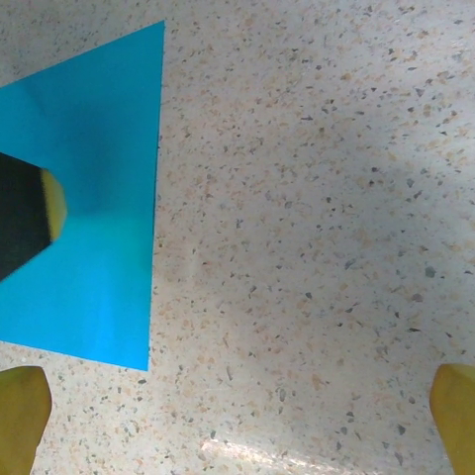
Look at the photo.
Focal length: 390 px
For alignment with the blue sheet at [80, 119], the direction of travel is left.
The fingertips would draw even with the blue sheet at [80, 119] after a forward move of 19.1 centimeters.
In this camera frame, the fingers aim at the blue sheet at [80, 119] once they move up.
